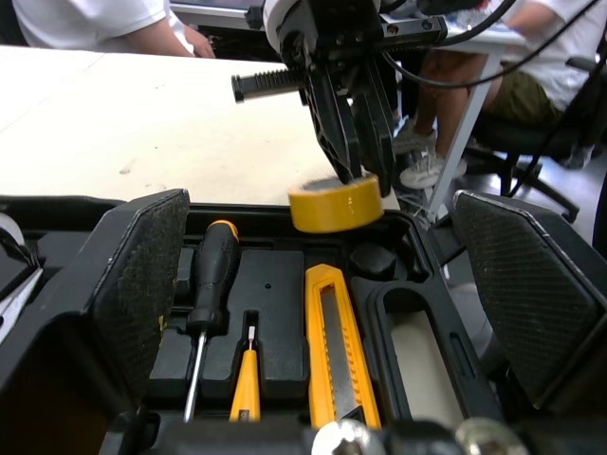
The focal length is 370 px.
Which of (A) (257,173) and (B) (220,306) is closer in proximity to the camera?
(B) (220,306)

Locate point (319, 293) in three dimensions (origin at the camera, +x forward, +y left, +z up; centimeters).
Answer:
(21.5, -0.9, -3.8)

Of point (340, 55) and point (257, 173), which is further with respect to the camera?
point (257, 173)

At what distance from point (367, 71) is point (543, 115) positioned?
1.160m

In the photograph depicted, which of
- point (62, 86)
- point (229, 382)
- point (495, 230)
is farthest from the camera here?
point (62, 86)

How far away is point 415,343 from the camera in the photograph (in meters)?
0.211

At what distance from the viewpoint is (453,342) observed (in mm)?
184

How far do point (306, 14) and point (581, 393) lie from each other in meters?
0.182

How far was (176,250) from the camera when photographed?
89 millimetres

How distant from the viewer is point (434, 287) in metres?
0.210

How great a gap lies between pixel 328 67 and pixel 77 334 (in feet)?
0.571

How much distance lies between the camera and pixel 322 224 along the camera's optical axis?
0.190m

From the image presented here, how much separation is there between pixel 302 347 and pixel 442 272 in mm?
100

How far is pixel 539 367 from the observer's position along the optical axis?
2.65 inches

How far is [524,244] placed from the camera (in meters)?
0.071

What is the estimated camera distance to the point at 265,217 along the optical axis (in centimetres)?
24.9

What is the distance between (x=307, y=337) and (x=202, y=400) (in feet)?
0.193

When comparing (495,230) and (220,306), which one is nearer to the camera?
(495,230)

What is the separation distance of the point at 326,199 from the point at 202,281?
0.087 meters

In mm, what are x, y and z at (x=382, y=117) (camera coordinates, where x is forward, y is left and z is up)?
(195, -42, 58)

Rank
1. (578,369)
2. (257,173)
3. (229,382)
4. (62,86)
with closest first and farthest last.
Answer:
(578,369), (229,382), (257,173), (62,86)

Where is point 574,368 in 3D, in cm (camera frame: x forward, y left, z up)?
(6.1, -4.5, -2.3)

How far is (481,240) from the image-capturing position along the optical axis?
3.44 inches
